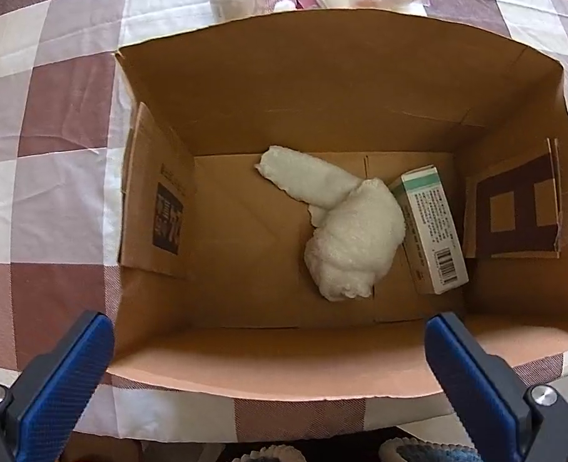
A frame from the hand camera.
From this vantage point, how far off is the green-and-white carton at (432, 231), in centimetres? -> Looks like 26.6 cm.
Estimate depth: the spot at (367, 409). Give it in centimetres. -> About 29.0 cm from the camera.
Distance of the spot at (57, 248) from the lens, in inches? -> Estimated at 11.6 in.
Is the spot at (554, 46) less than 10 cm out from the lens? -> no
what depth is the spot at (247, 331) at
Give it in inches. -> That's 11.1 in.
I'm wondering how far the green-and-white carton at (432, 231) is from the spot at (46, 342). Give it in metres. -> About 0.330 m, straight-line.
